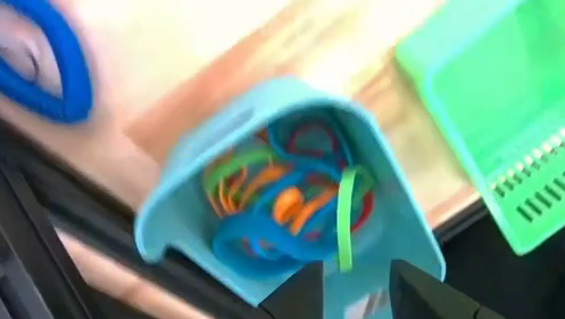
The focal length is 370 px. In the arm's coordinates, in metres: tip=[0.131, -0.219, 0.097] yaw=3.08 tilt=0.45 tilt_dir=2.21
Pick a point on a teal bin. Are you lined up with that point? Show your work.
Teal bin: at (177, 220)
Where the gripper would land: (287, 125)
Offset right in the picture ≈ -0.059 m
Offset up in the picture ≈ -0.028 m
Picture right, in the arm's axes = (cos(yaw), sin(yaw)) = (cos(3.08), sin(3.08)) = (-0.998, 0.062)
Picture up, in the arm's axes = (-sin(yaw), cos(yaw)) = (-0.062, -0.998)
Move = offset right * picture right + offset up * picture up = -0.059 * (-0.998, 0.062) + (-0.028) * (-0.062, -0.998) = (0.061, 0.024) m
New position = tip + move = (0.131, -0.219) + (0.061, 0.024) = (0.192, -0.195) m
Distance to move = sqrt(0.061^2 + 0.024^2) = 0.066 m
Lined up (within 0.02 m)? 0.066 >= 0.02, so no
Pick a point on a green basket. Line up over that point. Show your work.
Green basket: at (543, 74)
Where the gripper would land: (287, 125)
Offset right in the picture ≈ 0.164 m
Offset up in the picture ≈ 0.004 m
Picture right, in the arm's axes = (cos(yaw), sin(yaw)) = (cos(3.08), sin(3.08)) = (-0.998, 0.062)
Picture up, in the arm's axes = (-sin(yaw), cos(yaw)) = (-0.062, -0.998)
Move = offset right * picture right + offset up * picture up = 0.164 * (-0.998, 0.062) + 0.004 * (-0.062, -0.998) = (-0.164, 0.006) m
New position = tip + move = (0.131, -0.219) + (-0.164, 0.006) = (-0.033, -0.213) m
Distance to move = sqrt((-0.164)^2 + 0.006^2) = 0.164 m
Lined up to begin with (within 0.02 m)? 0.164 >= 0.02, so no
